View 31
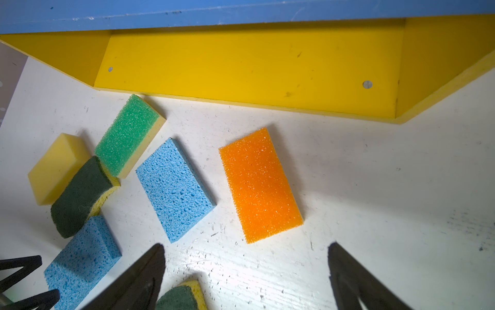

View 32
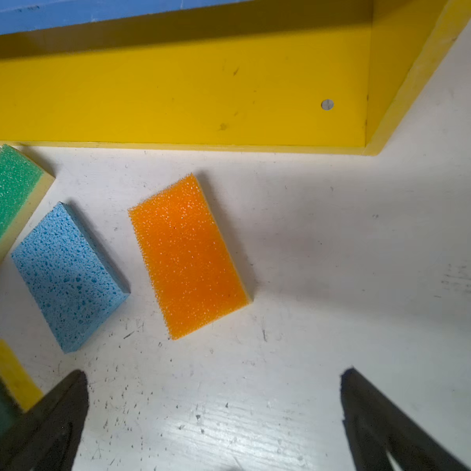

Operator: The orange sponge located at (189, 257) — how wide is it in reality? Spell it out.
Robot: seven centimetres
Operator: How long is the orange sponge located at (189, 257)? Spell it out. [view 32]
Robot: eleven centimetres
